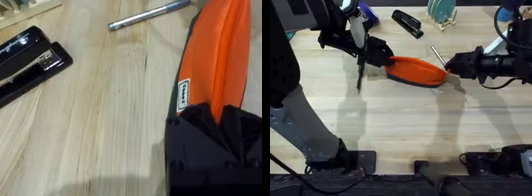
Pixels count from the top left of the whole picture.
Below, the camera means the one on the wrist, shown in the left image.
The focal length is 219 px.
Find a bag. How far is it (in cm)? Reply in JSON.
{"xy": [219, 60], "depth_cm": 21.7}
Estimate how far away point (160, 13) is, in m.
0.356
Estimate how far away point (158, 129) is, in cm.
27.5
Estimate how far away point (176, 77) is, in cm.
30.8
